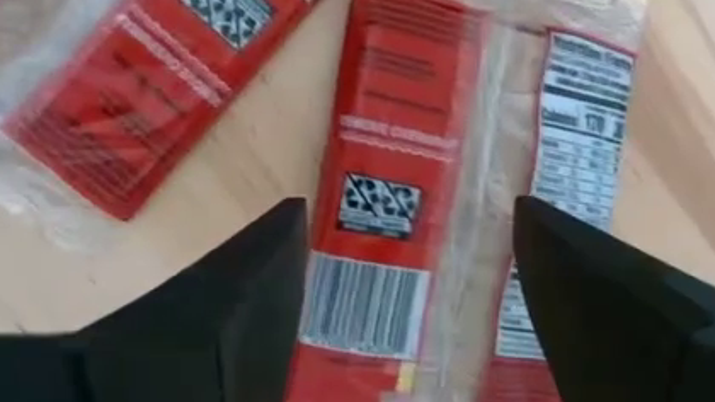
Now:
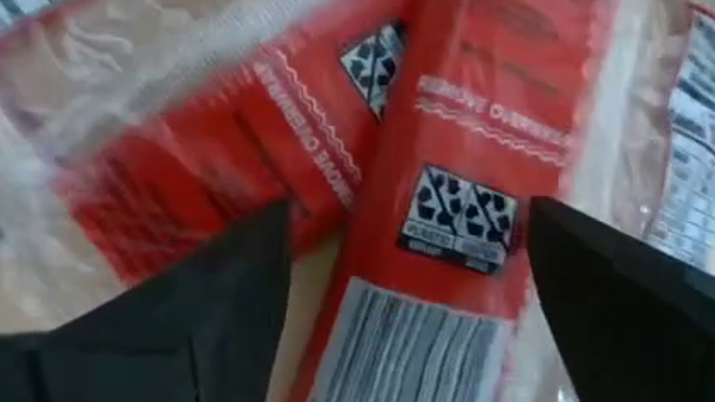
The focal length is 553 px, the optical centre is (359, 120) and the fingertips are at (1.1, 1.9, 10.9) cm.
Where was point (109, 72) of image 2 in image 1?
[19, 46]
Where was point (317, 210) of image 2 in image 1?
[189, 109]
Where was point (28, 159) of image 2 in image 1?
out of view
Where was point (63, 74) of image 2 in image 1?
out of view
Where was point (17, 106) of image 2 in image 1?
out of view
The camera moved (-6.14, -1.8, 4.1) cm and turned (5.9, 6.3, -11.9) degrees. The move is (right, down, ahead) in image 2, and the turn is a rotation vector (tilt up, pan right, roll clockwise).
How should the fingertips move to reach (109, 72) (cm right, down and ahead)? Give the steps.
In image 1: (19, 46)
Lens distortion: small
Corrected for the turn = (19, 46) rotated by (-5.9, -6.3, 11.9) degrees = (-46, 21)
Shift in x = -46 - 109 = -155 px
Pixels from centre = -46 - 359 = -405 px
Depth = (focal length × move right - pixels from centre × move ahead) / shift = (553 × (-6.14) - (-405) × 4.1) / (-155) = (-3395.42 - (-1660.5)) / (-155) = -1734.92 / (-155) = 11.2 cm
Right of the camera = (x - centre x) × depth / focal length = (109 - 359) × 11.2 / 553 = -5.1 cm
Down from the camera = (y - centre y) × depth / focal length = (72 - 120) × 11.2 / 553 = -1.0 cm
Offset = (right, down, depth) - fingertips = (-5.1, -1.0, 11.2) - (1.1, 1.9, 10.9) = (-6.2, -2.9, 0.3) cm
Would closing now pinch that exact spot? no
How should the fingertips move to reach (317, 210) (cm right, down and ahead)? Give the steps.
In image 1: (189, 109)
Lens distortion: small
Corrected for the turn = (189, 109) rotated by (-5.9, -6.3, 11.9) degrees = (120, 124)
Shift in x = 120 - 317 = -197 px
Pixels from centre = 120 - 359 = -239 px
Depth = (focal length × move right - pixels from centre × move ahead) / shift = (553 × (-6.14) - (-239) × 4.1) / (-197) = (-3395.42 - (-979.9)) / (-197) = -2415.52 / (-197) = 12.3 cm
Right of the camera = (x - centre x) × depth / focal length = (317 - 359) × 12.3 / 553 = -0.9 cm
Down from the camera = (y - centre y) × depth / focal length = (210 - 120) × 12.3 / 553 = 2.0 cm
Offset = (right, down, depth) - fingertips = (-0.9, 2.0, 12.3) - (1.1, 1.9, 10.9) = (-2.0, 0.1, 1.4) cm
Would closing now pinch that exact spot? maybe
